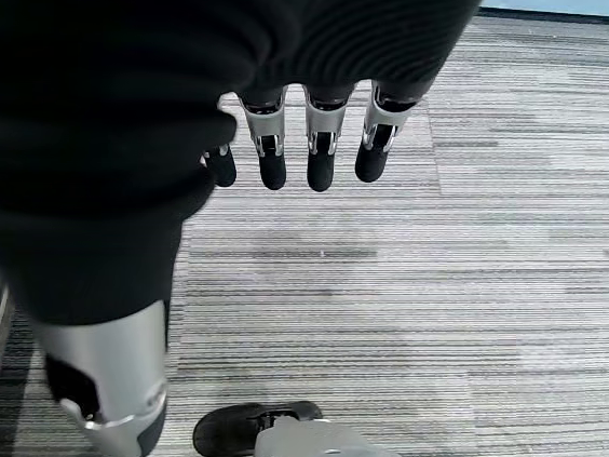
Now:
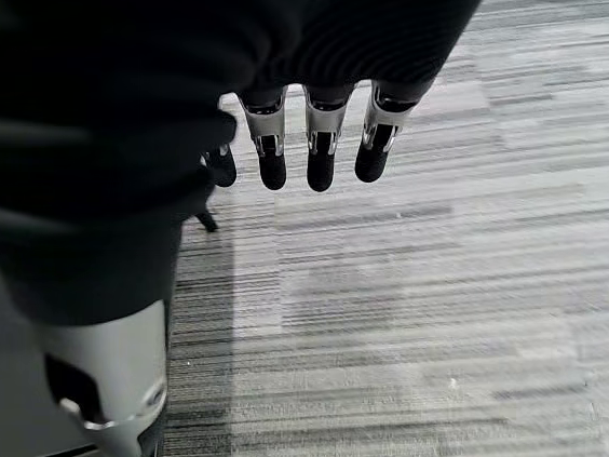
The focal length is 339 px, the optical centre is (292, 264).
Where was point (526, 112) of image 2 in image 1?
[466, 157]
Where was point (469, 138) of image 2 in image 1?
[404, 178]
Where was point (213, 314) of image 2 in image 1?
hidden
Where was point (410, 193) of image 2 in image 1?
[337, 231]
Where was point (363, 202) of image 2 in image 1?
[288, 235]
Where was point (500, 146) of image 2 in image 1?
[435, 191]
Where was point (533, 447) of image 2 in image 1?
out of view
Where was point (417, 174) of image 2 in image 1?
[347, 210]
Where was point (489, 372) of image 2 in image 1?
[387, 431]
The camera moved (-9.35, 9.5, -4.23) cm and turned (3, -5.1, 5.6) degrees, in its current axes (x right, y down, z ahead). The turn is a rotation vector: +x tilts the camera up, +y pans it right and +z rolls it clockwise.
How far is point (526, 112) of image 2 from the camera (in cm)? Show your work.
In image 1: (466, 157)
Lens distortion: small
Without the rotation = (466, 157) rotated by (-3, 5.1, -5.6) degrees = (492, 153)
Shift in y = 153 - 112 = 41 px
Pixels from centre = 153 - 264 = -111 px
Depth = (focal length * move down - pixels from centre * move ahead) / shift = (339 * 9.5 - (-111) * (-4.23)) / 41 = (3220.5 - 469.53) / 41 = 2750.97 / 41 = 67.1 cm
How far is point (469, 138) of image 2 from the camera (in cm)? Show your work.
In image 1: (404, 178)
Lens distortion: small
Without the rotation = (404, 178) rotated by (-3, 5.1, -5.6) degrees = (428, 182)
Shift in y = 182 - 138 = 44 px
Pixels from centre = 182 - 264 = -82 px
Depth = (focal length * move down - pixels from centre * move ahead) / shift = (339 * 9.5 - (-82) * (-4.23)) / 44 = (3220.5 - 346.86) / 44 = 2873.64 / 44 = 65.3 cm
